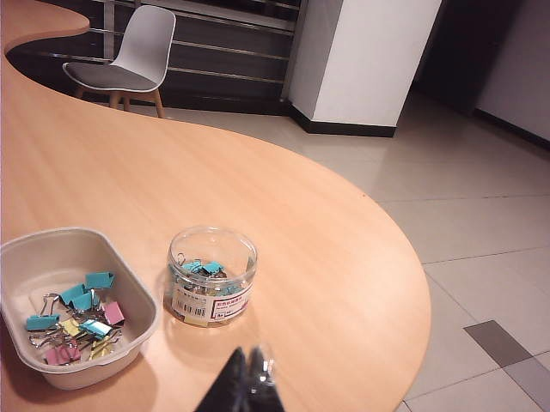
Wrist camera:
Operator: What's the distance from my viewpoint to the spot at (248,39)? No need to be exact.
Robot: 132 in
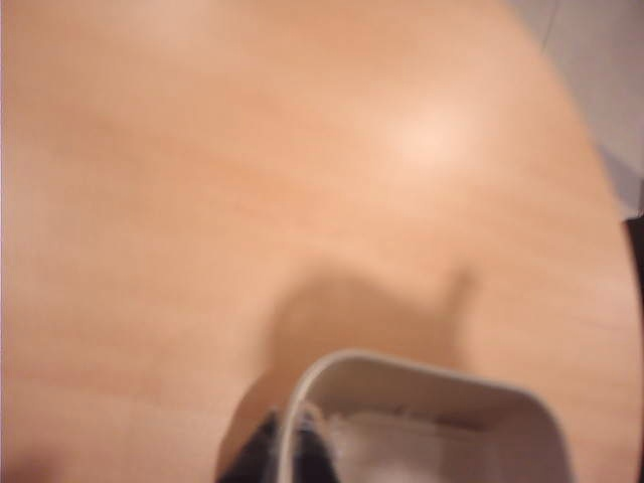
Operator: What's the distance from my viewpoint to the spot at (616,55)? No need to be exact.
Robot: 87 in
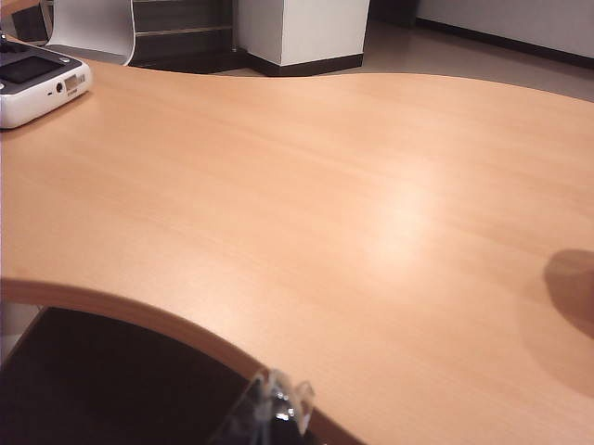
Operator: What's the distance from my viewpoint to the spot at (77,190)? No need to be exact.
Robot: 16 in
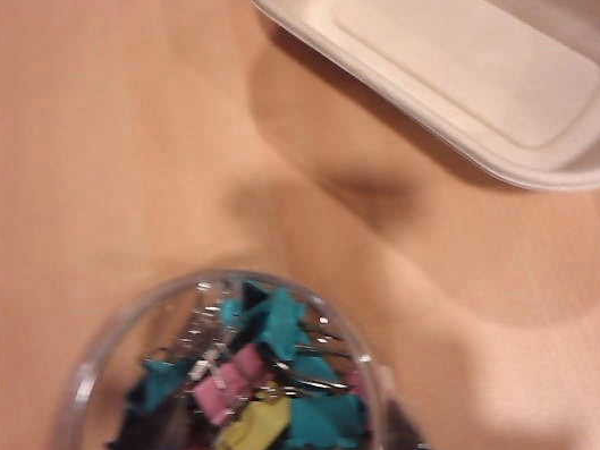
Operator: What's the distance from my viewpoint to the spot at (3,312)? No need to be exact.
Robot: 10 in
